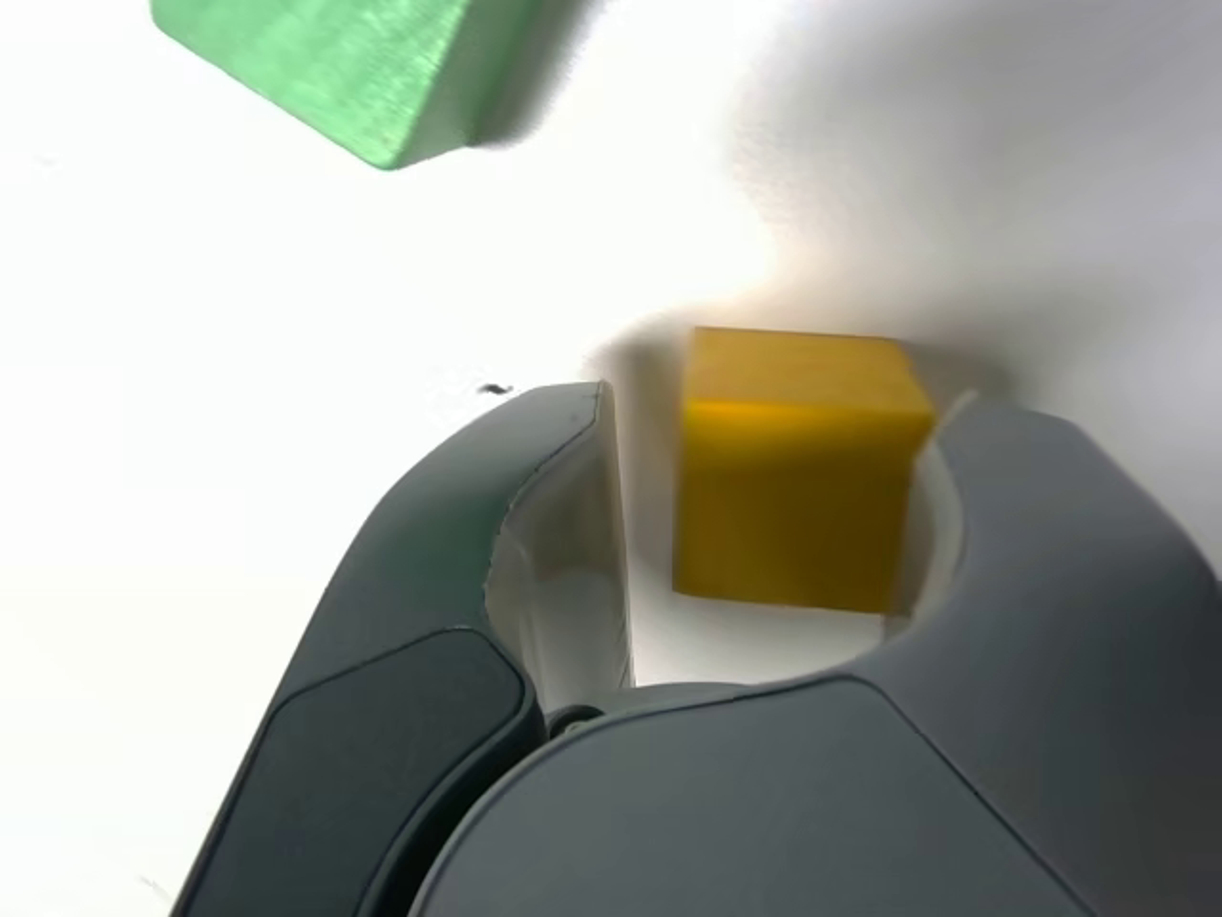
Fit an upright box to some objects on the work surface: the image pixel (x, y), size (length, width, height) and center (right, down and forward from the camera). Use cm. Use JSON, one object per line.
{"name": "yellow cube", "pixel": [795, 467], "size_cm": [3.8, 3.4, 5.2], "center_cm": [3.2, -0.4, 13.8]}

